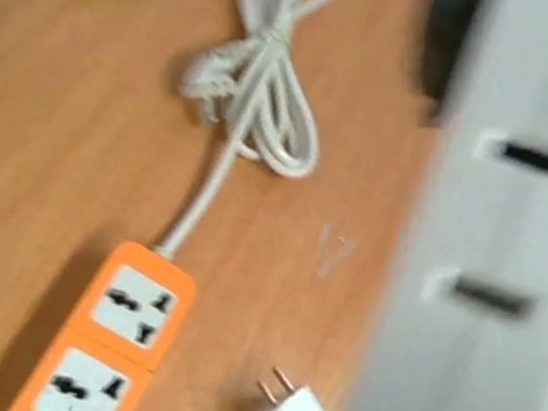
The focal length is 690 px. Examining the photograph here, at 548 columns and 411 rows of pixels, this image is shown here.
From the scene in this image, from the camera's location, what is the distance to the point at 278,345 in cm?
41.5

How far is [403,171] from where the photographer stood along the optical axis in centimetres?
51.1

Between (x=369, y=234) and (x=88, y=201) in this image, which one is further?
(x=369, y=234)

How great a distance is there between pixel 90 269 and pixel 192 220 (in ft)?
0.207

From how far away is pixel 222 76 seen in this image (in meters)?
0.438

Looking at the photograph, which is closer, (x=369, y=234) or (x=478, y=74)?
(x=478, y=74)

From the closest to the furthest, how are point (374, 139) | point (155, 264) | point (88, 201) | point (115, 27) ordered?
1. point (155, 264)
2. point (88, 201)
3. point (115, 27)
4. point (374, 139)

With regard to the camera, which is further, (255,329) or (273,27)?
(273,27)

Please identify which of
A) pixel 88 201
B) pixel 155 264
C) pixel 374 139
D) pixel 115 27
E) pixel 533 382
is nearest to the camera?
pixel 533 382

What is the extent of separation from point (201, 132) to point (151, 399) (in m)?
0.168

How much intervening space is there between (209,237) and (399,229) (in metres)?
0.145

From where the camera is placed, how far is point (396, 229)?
1.600 ft

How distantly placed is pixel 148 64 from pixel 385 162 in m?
0.182

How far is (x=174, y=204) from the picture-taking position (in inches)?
16.58

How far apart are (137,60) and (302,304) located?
187 mm

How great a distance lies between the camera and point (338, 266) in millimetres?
454

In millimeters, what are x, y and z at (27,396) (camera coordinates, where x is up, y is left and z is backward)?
(-86, 110, -320)

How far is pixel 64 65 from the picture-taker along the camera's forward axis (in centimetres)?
42.4

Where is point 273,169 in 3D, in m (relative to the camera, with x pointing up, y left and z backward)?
(0.023, 0.000, -0.446)

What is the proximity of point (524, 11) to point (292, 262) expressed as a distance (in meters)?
0.384

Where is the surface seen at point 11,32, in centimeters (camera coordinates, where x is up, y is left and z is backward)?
(10.1, 15.3, -41.8)

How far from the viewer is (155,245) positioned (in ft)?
1.332

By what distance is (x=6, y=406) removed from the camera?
34.3 cm
